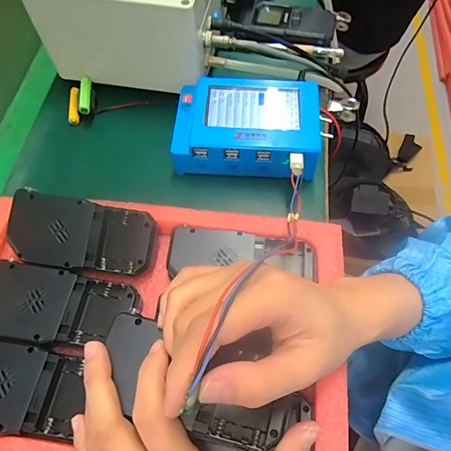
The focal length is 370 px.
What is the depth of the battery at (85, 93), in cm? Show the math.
Endpoints: (86, 77), (84, 115)
Real size ≈ 4.1 cm
Size in pixels = √((86 − 84)² + (115 − 77)²) = 38 px
Depth = focal length × real size ÷ size in pixels = 370 × 4.1 ÷ 38 = 39.9 cm
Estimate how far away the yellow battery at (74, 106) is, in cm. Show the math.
Endpoints: (74, 86), (74, 126)
Real size ≈ 4.4 cm
Size in pixels = 126 − 86 = 40 px
Depth = focal length × real size ÷ size in pixels = 370 × 4.4 ÷ 40 = 40.7 cm
